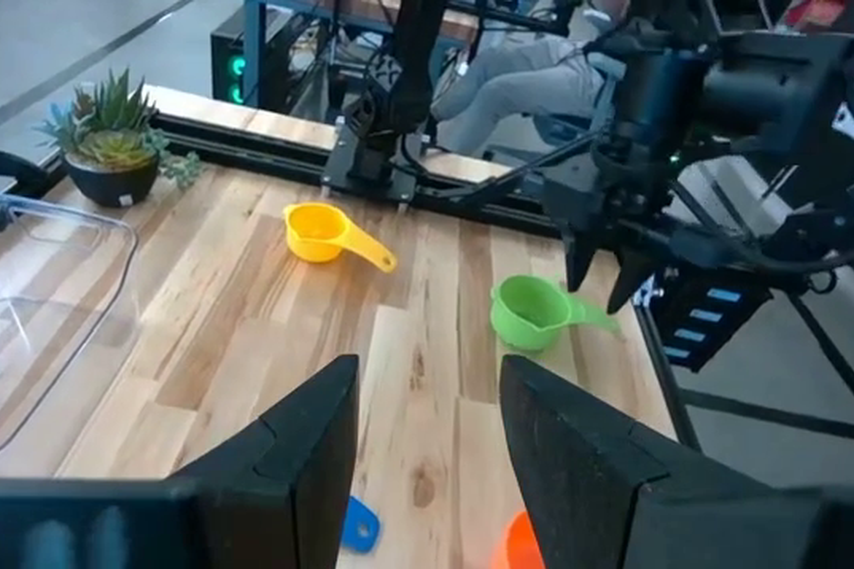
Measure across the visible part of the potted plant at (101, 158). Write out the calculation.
Physical span ≈ 10.4 cm
Opposite edges: (73, 179), (148, 126)
Apparent span = √((148 - 73)² + (179 - 126)²) = 92 px
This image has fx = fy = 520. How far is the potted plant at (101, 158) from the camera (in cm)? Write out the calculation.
Distance = focal length × physical span / apparent span = 520 × 10.4 / 92 = 58.8 cm
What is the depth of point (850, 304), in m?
2.41
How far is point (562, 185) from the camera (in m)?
0.37
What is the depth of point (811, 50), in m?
0.29
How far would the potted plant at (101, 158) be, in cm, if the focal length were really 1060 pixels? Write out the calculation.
Distance = focal length × physical span / apparent span = 1060 × 10.4 / 92 = 119.8 cm
